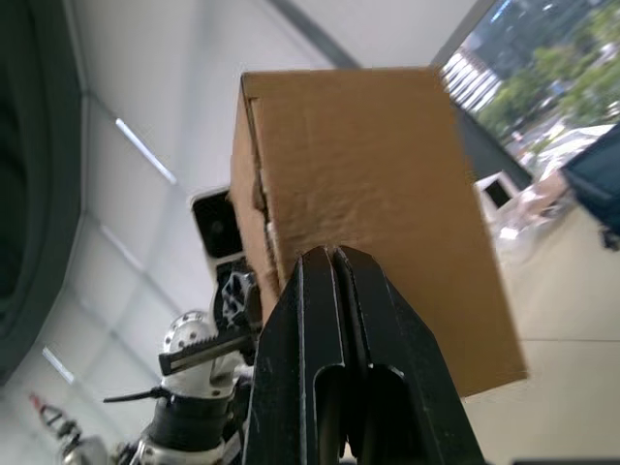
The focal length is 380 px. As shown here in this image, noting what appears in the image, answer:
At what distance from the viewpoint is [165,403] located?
268 mm

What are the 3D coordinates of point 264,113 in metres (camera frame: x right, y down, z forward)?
(-0.014, -0.033, 0.106)

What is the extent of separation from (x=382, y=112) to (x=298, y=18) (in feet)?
3.45

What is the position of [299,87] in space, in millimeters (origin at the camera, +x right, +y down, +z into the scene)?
(-4, -41, 109)

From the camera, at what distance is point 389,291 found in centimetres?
7.2

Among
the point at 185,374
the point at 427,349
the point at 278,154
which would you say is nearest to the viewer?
the point at 427,349

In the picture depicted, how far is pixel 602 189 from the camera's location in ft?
1.14

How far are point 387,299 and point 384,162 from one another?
0.173 feet

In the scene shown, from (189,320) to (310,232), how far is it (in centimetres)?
21.9

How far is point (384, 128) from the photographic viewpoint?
0.369 ft

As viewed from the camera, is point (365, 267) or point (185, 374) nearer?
point (365, 267)

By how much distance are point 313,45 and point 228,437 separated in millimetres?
990

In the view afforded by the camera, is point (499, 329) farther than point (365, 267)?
Yes

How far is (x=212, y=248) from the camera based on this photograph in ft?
0.75

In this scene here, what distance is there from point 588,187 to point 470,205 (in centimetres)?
33.6

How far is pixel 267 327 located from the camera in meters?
0.07

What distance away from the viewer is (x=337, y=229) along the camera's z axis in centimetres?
10.4

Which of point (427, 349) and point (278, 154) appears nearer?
point (427, 349)

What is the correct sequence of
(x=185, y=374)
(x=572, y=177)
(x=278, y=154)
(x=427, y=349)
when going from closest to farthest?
(x=427, y=349) → (x=278, y=154) → (x=185, y=374) → (x=572, y=177)

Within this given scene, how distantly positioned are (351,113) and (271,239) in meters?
0.04

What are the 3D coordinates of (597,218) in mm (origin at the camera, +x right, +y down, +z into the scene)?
(260, -11, 345)

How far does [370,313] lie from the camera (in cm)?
6.6

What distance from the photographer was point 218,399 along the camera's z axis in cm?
27.4
